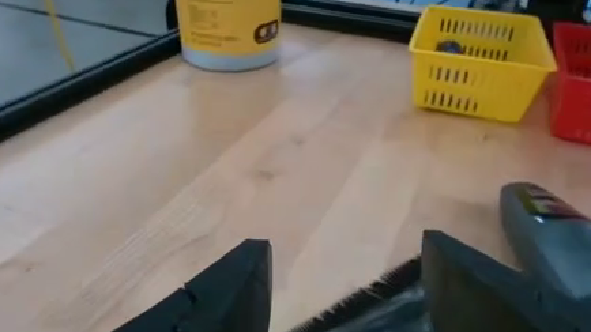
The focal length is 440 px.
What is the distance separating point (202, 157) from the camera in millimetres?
326

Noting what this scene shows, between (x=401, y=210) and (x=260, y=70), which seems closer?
(x=401, y=210)

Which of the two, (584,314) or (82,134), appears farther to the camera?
(82,134)

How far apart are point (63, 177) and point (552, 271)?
29.8 centimetres

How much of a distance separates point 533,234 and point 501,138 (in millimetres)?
155

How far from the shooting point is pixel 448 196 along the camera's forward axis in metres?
0.289

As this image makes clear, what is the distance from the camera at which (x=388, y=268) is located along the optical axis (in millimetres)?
237

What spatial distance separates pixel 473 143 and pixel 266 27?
0.760 feet

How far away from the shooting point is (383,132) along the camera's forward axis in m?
0.359

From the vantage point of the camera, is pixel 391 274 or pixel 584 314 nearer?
pixel 584 314

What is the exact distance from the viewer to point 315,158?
326 millimetres

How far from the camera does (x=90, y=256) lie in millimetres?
243

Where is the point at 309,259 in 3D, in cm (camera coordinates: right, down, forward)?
(0.8, 5.1, 24.3)

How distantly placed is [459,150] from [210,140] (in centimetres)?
19.3

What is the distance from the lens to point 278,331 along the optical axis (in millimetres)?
205

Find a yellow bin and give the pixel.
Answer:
(482,53)

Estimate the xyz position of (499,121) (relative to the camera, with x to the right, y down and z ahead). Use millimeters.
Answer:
(175, -38, 375)

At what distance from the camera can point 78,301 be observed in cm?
21.8
